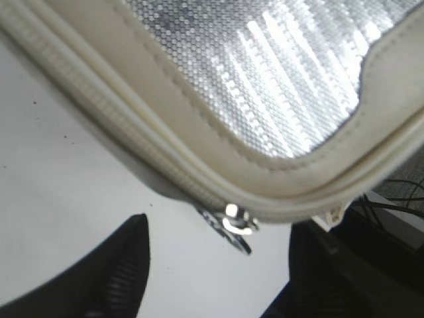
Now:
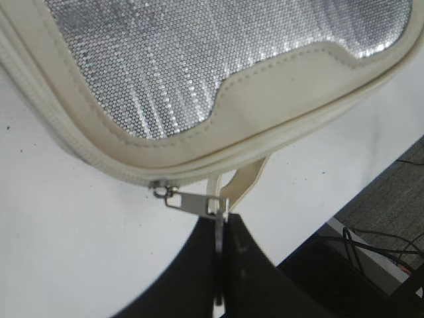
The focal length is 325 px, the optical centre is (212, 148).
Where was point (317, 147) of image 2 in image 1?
hidden
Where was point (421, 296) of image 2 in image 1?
out of view
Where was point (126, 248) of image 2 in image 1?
hidden
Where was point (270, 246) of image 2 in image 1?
hidden
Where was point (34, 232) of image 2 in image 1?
[32, 265]
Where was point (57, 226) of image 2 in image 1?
[57, 254]
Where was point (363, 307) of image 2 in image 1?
[391, 266]
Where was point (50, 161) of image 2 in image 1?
[33, 182]
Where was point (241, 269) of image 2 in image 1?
on the gripper
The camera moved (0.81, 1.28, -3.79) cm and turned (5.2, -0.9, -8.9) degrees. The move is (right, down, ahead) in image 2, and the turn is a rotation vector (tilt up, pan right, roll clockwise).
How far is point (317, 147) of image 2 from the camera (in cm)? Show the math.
In image 1: hidden, so can't triangulate
Depth by eye ≈ 29.5 cm
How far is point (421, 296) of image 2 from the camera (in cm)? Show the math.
In image 1: out of view, so can't triangulate
Depth by eye ≈ 44.8 cm
